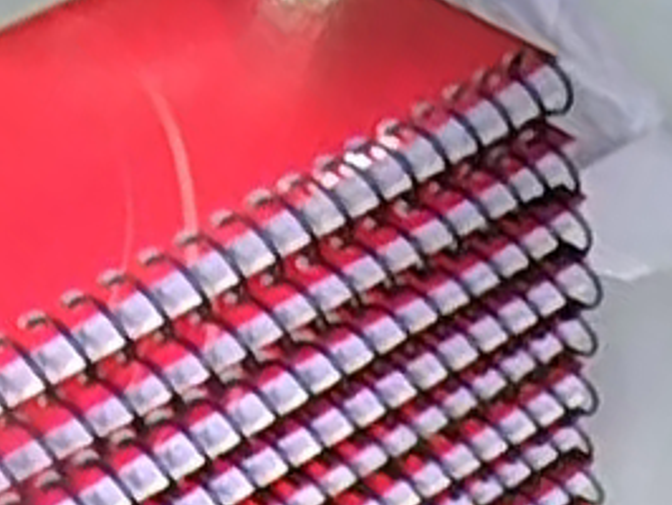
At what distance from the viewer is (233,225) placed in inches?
8.57

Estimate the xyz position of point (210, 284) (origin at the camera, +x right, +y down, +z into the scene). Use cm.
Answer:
(-1.7, 0.4, 21.4)

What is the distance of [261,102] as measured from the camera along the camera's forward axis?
0.242m

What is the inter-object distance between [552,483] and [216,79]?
96 millimetres

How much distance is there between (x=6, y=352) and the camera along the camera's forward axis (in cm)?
19.9

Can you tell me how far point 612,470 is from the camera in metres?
0.452

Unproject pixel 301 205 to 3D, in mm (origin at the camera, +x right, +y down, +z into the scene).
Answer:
(-5, -7, 223)

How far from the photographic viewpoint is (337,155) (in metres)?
0.229

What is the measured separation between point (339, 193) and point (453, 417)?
0.051m

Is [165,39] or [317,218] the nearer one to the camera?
[317,218]

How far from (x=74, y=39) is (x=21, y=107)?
21 millimetres

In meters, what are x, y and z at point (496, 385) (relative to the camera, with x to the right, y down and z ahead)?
(0.027, 0.022, 0.259)

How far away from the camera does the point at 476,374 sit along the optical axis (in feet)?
0.837

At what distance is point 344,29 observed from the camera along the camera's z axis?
25.4cm

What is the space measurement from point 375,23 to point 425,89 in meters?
0.022

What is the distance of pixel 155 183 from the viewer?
22.7 cm

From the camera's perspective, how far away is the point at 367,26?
0.256 metres

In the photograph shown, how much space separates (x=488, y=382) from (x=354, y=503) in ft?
0.100

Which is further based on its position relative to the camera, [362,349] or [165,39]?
[165,39]

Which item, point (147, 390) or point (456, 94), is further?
point (456, 94)
